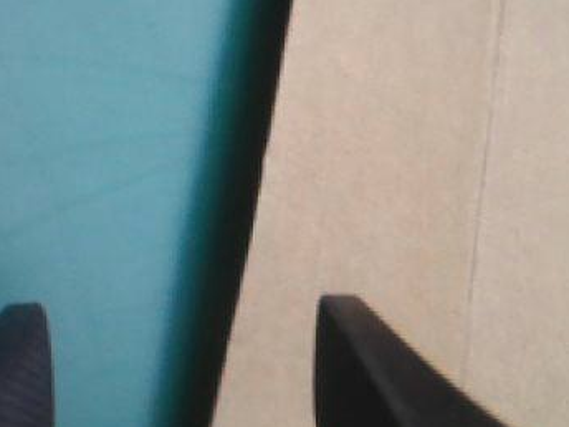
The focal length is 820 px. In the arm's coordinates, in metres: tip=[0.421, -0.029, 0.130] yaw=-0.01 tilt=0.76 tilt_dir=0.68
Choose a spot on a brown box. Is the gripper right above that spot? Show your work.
Brown box: at (430, 201)
Going straight down, the gripper lands at: (13, 323)
Gap right in the picture ≈ 0.137 m
Gap up in the picture ≈ 0.023 m
Picture right, in the arm's axes = (cos(yaw), sin(yaw)) = (cos(-0.01), sin(-0.01)) = (1.000, -0.010)
Picture up, in the arm's axes = (-sin(yaw), cos(yaw)) = (0.010, 1.000)
Move = gap right * picture right + gap up * picture up = 0.137 * (1.000, -0.010) + 0.023 * (0.010, 1.000) = (0.137, 0.022) m
New position = tip + move = (0.421, -0.029) + (0.137, 0.022) = (0.558, -0.007) m
Length of the move = sqrt(0.137^2 + 0.022^2) = 0.139 m
Lined up (within 0.02 m)? 0.139 >= 0.02, so no
